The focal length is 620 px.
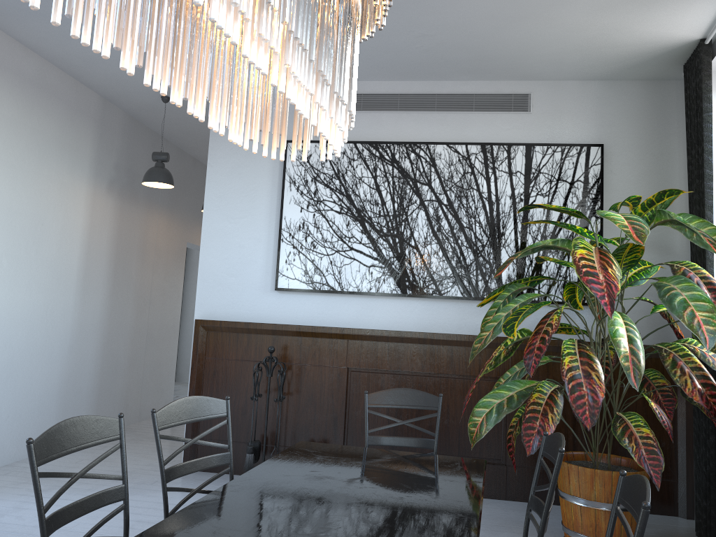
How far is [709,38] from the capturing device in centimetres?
411

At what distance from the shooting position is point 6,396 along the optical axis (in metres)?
4.88

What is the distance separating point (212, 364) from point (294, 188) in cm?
161

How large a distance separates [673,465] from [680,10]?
3.16m

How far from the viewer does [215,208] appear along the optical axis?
210 inches

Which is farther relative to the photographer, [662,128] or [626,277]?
[662,128]

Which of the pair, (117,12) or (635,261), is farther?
(635,261)

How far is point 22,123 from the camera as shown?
4948 mm

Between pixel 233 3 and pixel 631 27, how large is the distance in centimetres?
397

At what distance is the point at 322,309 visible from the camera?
5.08 meters

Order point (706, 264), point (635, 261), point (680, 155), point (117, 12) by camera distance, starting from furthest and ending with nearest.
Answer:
point (680, 155) → point (706, 264) → point (635, 261) → point (117, 12)

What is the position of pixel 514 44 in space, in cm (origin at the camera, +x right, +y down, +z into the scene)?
(112, -143, 444)

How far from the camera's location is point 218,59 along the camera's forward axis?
1331 mm

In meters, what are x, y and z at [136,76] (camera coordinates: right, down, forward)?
(-1.95, -1.47, 5.46)

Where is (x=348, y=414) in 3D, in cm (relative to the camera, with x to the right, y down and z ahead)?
(-8, 136, 495)

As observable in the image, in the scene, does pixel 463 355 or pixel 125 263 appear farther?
pixel 125 263

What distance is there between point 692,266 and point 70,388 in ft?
17.0

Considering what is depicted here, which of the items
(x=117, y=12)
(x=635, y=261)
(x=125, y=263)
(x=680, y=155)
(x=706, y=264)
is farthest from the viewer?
(x=125, y=263)

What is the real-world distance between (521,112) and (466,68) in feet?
1.93

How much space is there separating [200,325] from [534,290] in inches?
107

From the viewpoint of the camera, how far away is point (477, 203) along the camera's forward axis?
4.98 metres

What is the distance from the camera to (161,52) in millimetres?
1110

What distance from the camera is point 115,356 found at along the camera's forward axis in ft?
21.2
